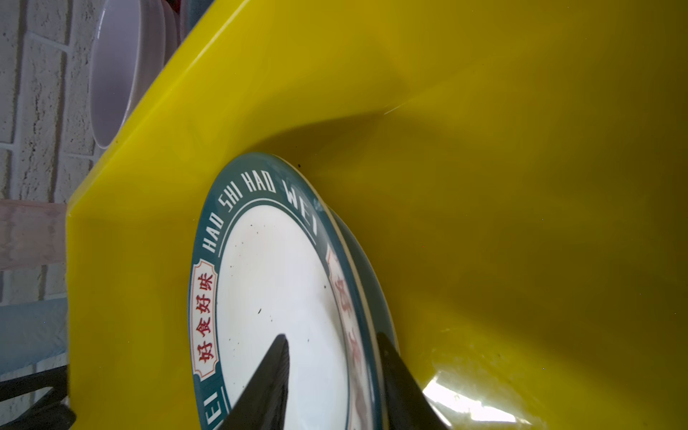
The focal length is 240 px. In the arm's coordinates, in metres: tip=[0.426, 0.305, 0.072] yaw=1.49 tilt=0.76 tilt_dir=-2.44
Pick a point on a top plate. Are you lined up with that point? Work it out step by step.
Top plate: at (273, 281)
Spot straight below the gripper: (379, 306)
Error right in the image ≈ -0.057 m
Error up in the image ≈ 0.012 m
Image right, in the arm's axes = (cos(yaw), sin(yaw)) = (cos(1.49), sin(1.49)) = (0.081, 0.997)
Image up, in the arm's axes = (-sin(yaw), cos(yaw)) = (-0.997, 0.081)
Move = error right × image right + error up × image up = -0.057 × (0.081, 0.997) + 0.012 × (-0.997, 0.081) = (-0.017, -0.056) m
Goal = tip + move = (0.426, 0.305) + (-0.017, -0.056) = (0.409, 0.249) m
Length of the move = √((-0.017)² + (-0.056)²) = 0.059 m
Lined up (within 0.02 m)? 0.059 ≥ 0.02, so no
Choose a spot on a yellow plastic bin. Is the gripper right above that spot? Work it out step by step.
Yellow plastic bin: at (483, 127)
Spot straight below the gripper: (379, 306)
Error right in the image ≈ 0.054 m
Error up in the image ≈ 0.087 m
Image right, in the arm's axes = (cos(yaw), sin(yaw)) = (cos(1.49), sin(1.49)) = (0.081, 0.997)
Image up, in the arm's axes = (-sin(yaw), cos(yaw)) = (-0.997, 0.081)
Move = error right × image right + error up × image up = 0.054 × (0.081, 0.997) + 0.087 × (-0.997, 0.081) = (-0.082, 0.061) m
Goal = tip + move = (0.426, 0.305) + (-0.082, 0.061) = (0.344, 0.366) m
Length of the move = √((-0.082)² + 0.061²) = 0.102 m
Lined up (within 0.02 m)? 0.102 ≥ 0.02, so no
